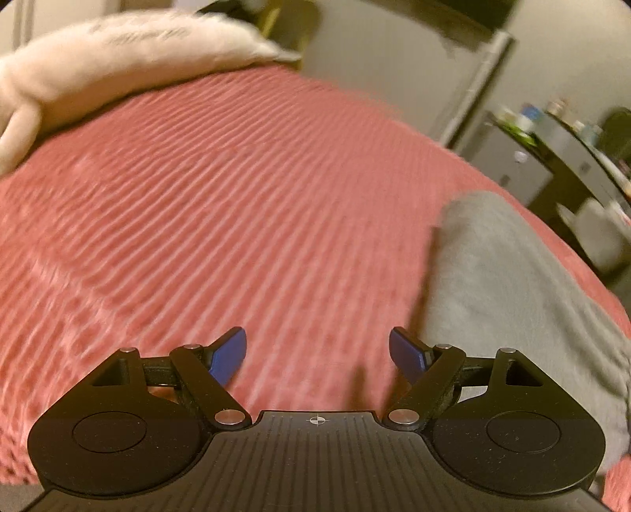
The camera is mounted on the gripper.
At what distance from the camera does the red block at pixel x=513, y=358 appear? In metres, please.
I can't answer that: there isn't a red block in the photo.
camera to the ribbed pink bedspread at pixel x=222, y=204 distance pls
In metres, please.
I'd estimate 0.238 metres.
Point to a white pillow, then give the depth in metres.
x=119, y=63, 0.235 metres
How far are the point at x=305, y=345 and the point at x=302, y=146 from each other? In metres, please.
It's about 0.247 metres.
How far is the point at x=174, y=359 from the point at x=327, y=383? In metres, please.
My estimate is 0.109 metres.
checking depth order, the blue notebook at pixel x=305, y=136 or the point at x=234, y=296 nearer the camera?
There isn't a blue notebook in this view.
